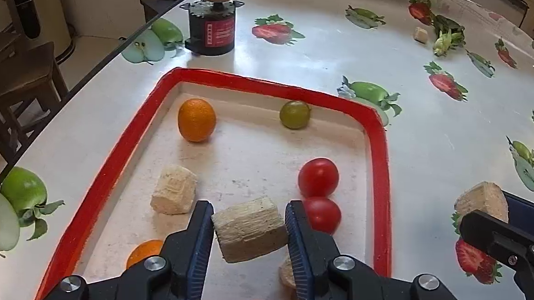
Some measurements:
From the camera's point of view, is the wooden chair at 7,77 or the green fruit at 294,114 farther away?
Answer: The wooden chair.
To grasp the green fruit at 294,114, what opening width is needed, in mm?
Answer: 29 mm.
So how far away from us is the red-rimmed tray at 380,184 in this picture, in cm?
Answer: 20.7 cm.
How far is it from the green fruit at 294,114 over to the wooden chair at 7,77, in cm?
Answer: 106.0 cm.
